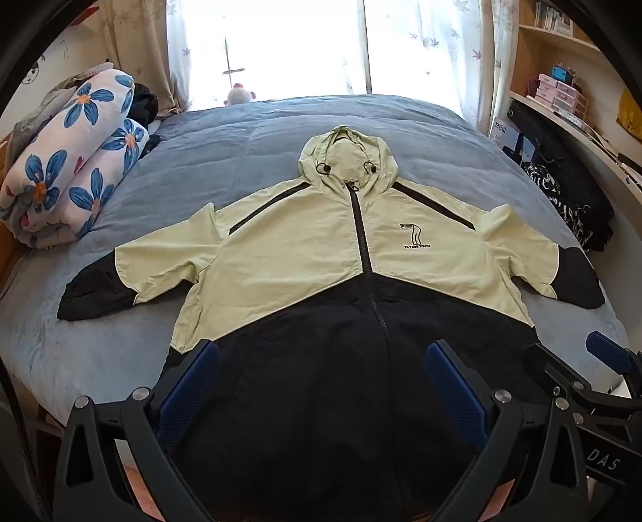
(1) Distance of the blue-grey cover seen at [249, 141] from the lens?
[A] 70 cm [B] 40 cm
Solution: [A]
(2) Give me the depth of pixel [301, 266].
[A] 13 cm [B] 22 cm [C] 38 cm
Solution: [C]
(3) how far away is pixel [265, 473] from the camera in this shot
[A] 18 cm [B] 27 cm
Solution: [A]
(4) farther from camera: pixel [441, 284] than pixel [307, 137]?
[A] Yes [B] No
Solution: [B]
